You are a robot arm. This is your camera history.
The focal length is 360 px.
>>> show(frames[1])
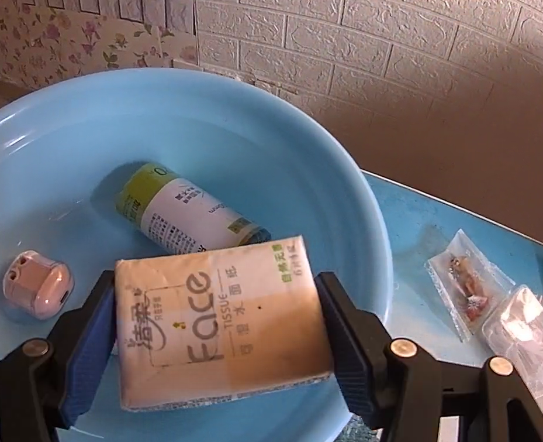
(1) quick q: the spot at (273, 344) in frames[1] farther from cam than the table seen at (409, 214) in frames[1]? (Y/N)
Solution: N
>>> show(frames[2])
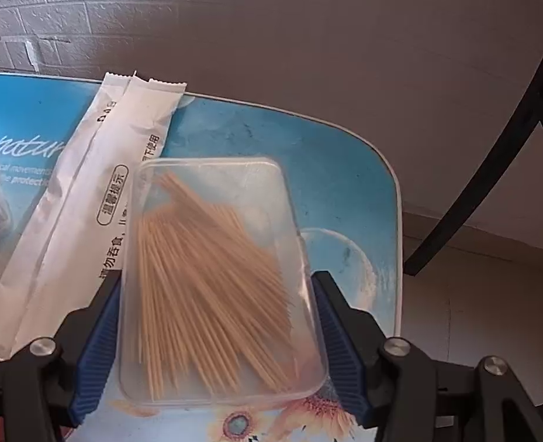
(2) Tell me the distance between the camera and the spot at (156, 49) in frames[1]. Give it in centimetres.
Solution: ~74.9 cm
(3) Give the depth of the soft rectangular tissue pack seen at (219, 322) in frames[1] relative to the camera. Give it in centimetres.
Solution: ~10.0 cm
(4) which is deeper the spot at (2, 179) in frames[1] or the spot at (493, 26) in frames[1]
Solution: The spot at (493, 26) in frames[1]
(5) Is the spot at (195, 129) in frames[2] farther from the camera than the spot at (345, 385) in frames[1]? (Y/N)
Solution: Y
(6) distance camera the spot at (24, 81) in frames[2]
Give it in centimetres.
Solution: ~20.7 cm
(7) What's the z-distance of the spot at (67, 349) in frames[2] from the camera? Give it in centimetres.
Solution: ~7.1 cm
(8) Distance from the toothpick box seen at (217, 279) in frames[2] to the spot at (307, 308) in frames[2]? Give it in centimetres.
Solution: ~2.9 cm
